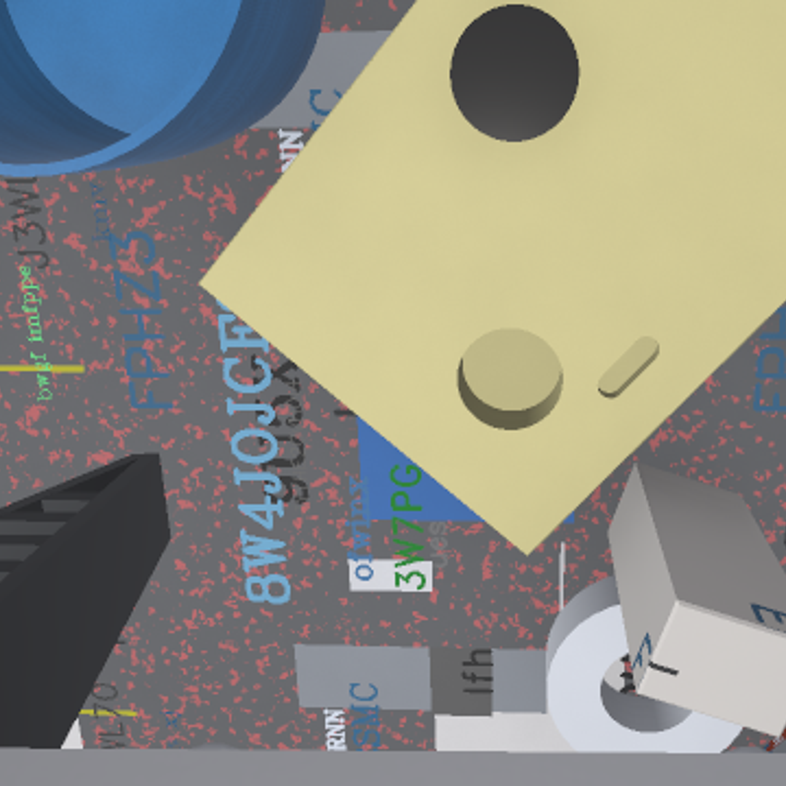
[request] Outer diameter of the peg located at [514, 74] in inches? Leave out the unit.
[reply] 1.3
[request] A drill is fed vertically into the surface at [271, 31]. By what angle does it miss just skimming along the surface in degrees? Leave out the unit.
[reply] 1
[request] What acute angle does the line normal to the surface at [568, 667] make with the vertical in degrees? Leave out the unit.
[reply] 0
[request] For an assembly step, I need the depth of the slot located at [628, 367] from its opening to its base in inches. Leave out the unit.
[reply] 0.2
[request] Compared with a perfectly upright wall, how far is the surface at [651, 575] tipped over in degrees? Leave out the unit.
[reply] 0
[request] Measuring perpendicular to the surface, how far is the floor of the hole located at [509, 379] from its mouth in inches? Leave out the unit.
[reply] 0.7
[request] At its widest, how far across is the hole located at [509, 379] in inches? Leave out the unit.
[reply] 1.2
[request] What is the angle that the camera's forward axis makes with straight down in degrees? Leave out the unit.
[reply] 19
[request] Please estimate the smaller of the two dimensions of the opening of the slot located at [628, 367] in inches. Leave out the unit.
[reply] 0.3
